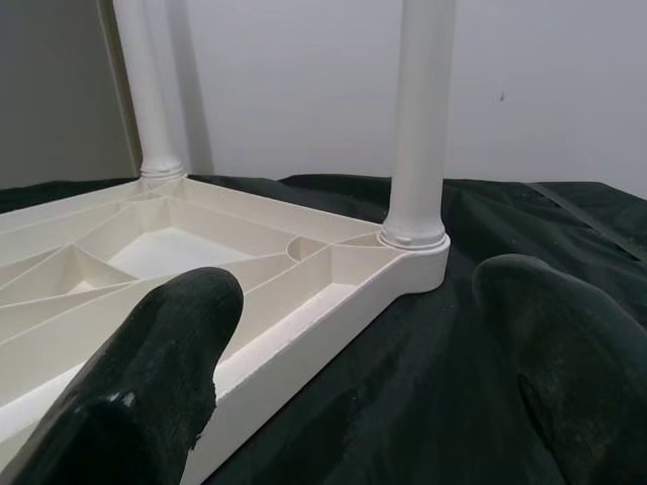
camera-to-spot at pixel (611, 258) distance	327 millimeters
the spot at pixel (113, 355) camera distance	62 millimeters
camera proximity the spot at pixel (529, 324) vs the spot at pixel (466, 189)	The spot at pixel (529, 324)
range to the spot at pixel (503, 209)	415 millimeters
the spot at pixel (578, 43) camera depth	430 millimeters
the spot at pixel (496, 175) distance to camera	473 millimeters
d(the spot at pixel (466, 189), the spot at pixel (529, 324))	424 millimeters
